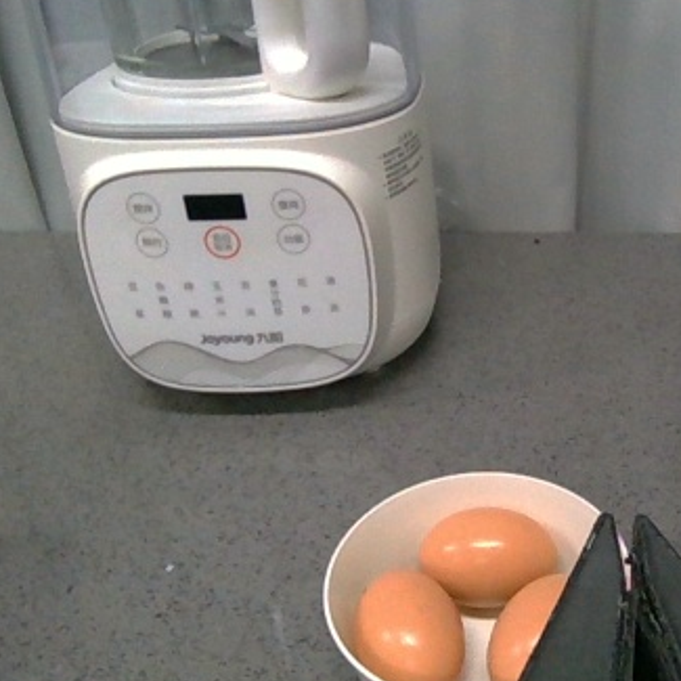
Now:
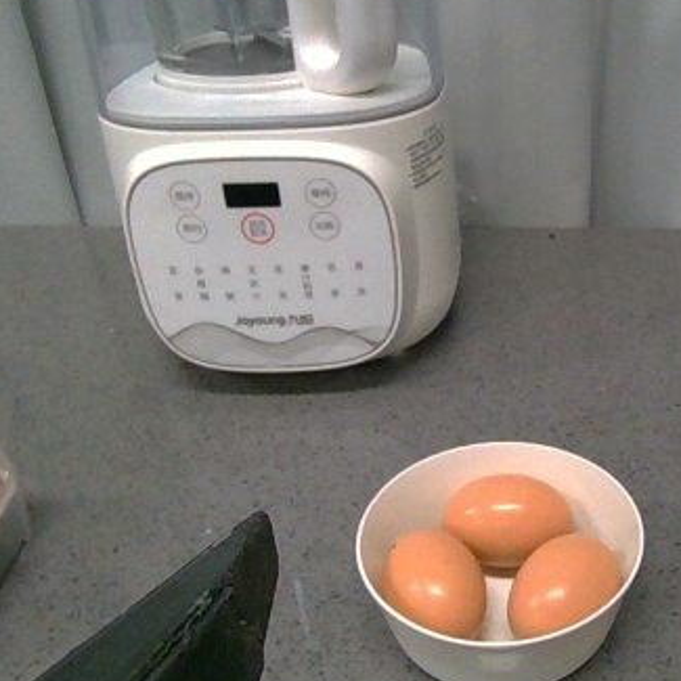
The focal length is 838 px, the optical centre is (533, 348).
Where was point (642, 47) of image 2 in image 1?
[629, 44]
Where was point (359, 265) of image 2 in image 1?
[331, 279]
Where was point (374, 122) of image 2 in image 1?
[345, 129]
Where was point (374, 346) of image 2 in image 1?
[348, 364]
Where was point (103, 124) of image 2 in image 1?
[57, 132]
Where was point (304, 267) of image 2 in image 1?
[273, 282]
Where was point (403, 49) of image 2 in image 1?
[376, 48]
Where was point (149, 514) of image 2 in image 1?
[107, 548]
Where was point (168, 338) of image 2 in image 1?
[129, 357]
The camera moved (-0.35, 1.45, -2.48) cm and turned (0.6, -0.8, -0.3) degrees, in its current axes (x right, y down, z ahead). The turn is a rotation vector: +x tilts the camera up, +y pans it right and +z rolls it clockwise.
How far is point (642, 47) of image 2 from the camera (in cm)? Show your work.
Same point in image 1: (629, 44)
Lens distortion: small
Corrected for the turn = (629, 44) rotated by (-0.6, 0.8, 0.3) degrees = (642, 54)
Parallax in y = 54 − 47 = 7 px, too small to triangulate
Estimated depth ≈ 67.4 cm
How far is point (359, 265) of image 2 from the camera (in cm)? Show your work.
Same point in image 1: (331, 279)
Lens distortion: small
Corrected for the turn = (331, 279) rotated by (-0.6, 0.8, 0.3) degrees = (344, 287)
Parallax in y = 287 − 265 = 22 px
Pixels from centre = 287 − 348 = -61 px
Depth = (focal length × move down − pixels from centre × move ahead) ÷ parallax = (838 × 1.45 − (-61) × (-2.48)) ÷ 22 = (1215.1 − 151.28) ÷ 22 = 1063.82 ÷ 22 = 48.4 cm
